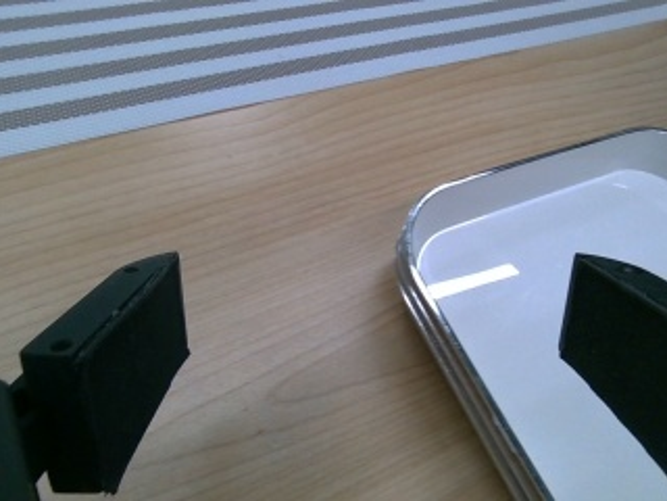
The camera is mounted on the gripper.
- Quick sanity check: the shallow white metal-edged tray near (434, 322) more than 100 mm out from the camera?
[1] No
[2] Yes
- 2
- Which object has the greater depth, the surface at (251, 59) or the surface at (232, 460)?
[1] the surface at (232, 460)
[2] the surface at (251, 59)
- 2
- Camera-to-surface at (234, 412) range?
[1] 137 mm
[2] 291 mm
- 1
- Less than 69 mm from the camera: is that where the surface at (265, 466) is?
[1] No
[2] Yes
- 1
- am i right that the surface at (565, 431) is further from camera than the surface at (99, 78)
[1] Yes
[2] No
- 2
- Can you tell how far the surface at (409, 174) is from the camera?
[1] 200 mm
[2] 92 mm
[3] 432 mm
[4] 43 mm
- 1
